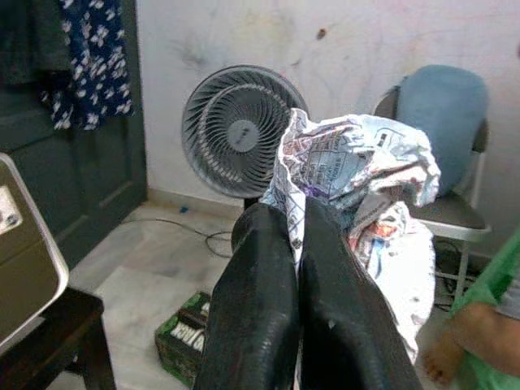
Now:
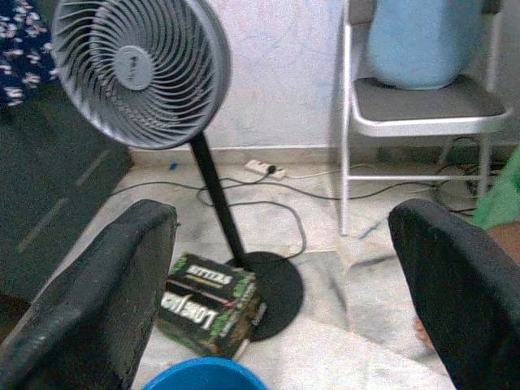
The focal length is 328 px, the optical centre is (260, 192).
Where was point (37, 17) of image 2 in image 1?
[124, 64]
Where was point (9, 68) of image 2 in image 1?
[96, 99]
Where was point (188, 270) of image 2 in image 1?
[203, 307]
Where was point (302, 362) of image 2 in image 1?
out of view
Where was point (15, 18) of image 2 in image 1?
[108, 61]
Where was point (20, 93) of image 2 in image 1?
[97, 121]
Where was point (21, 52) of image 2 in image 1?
[100, 87]
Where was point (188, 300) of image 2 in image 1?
[200, 334]
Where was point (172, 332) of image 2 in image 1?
[175, 364]
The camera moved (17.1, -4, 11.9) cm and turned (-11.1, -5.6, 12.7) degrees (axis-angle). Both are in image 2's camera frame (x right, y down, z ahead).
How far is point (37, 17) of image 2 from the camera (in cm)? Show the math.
Match in image 1: (124, 64)
Lens distortion: small
Corrected for the turn = (124, 64) rotated by (11.1, 5.6, -12.7) degrees = (117, 24)
Shift in x = 117 - 37 = 80 px
Pixels from centre = 117 - 260 = -143 px
Depth = (focal length * move right - pixels from centre * move ahead) / shift = (328 * 17.1 - (-143) * 11.9) / 80 = (5608.8 - (-1701.7)) / 80 = 7310.5 / 80 = 91.4 cm
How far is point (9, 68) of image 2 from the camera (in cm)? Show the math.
Match in image 1: (96, 99)
Lens distortion: small
Corrected for the turn = (96, 99) rotated by (11.1, 5.6, -12.7) degrees = (102, 69)
Shift in x = 102 - 9 = 93 px
Pixels from centre = 102 - 260 = -158 px
Depth = (focal length * move right - pixels from centre * move ahead) / shift = (328 * 17.1 - (-158) * 11.9) / 93 = (5608.8 - (-1880.2)) / 93 = 7489 / 93 = 80.5 cm
